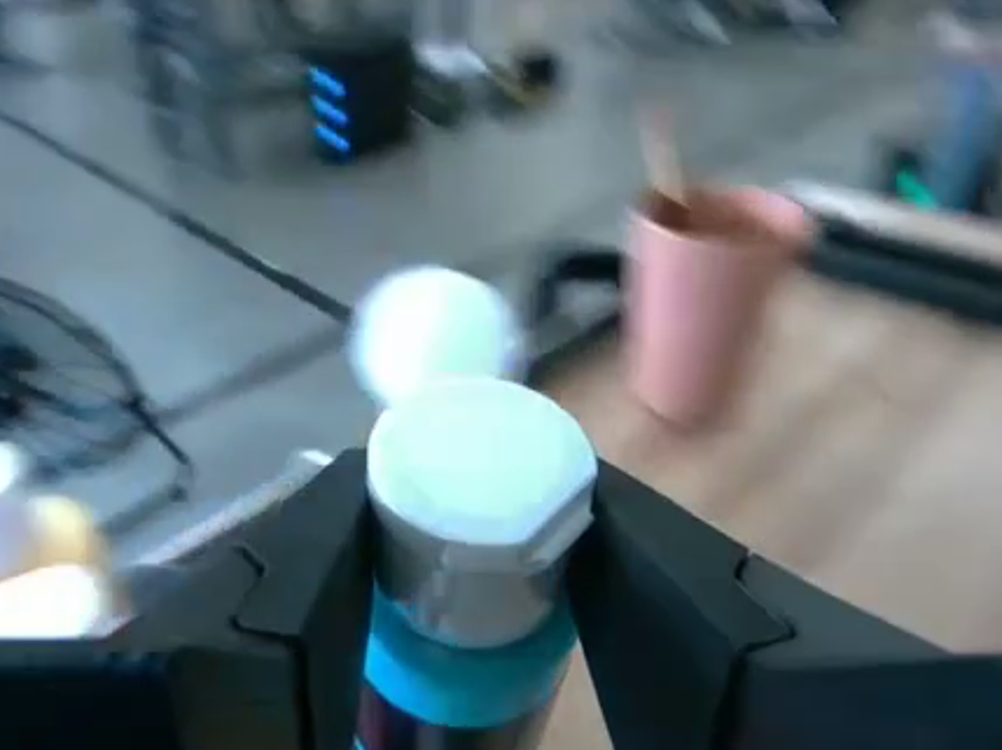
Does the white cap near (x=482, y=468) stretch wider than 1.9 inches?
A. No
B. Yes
A. No
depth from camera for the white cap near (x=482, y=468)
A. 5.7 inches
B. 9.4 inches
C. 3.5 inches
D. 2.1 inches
C. 3.5 inches
